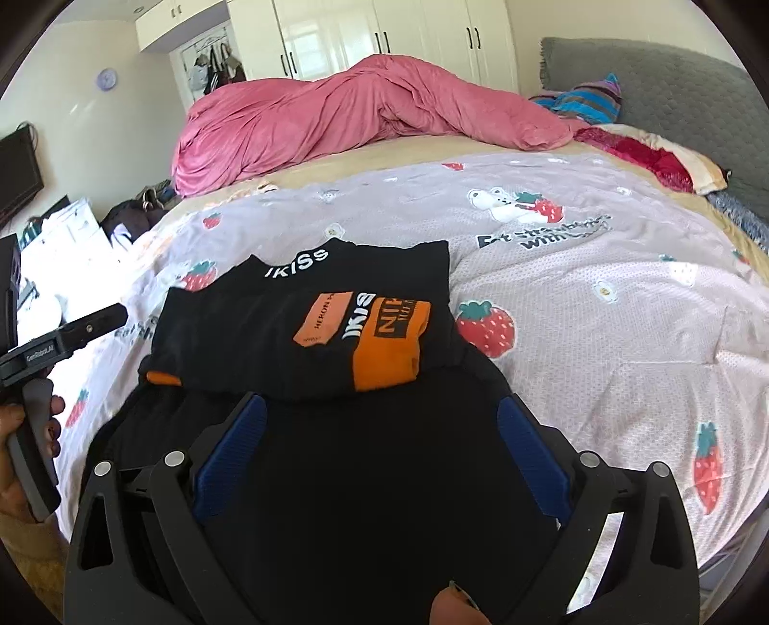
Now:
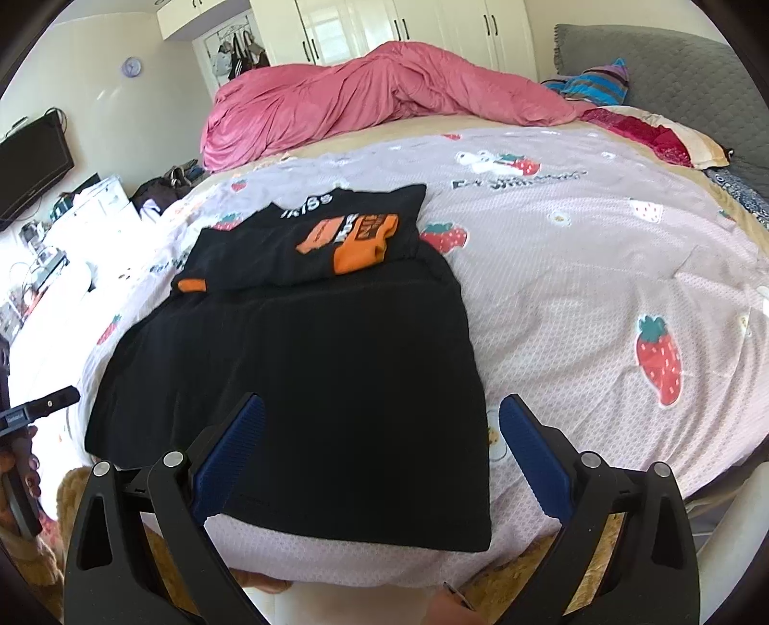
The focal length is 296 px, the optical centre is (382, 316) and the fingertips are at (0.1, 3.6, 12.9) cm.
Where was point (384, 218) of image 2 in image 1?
[413, 305]
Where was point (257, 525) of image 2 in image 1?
out of view
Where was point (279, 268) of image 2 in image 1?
[275, 371]
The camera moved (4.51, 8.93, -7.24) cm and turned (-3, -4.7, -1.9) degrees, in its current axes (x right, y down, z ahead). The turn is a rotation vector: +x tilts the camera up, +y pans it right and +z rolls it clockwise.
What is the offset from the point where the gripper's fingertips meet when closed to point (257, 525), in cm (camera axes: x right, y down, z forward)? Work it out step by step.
Same point in image 1: out of view, so can't triangulate
Estimated depth ≈ 15.0 cm
Right of the camera ≈ -8.5 cm
Down from the camera ≈ 14.2 cm
Offset = (right, down, depth) - fingertips = (-8.5, 14.2, 15.0) - (0.1, 3.6, 12.9) = (-8.6, 10.6, 2.1) cm
Would closing now pinch that exact spot? no
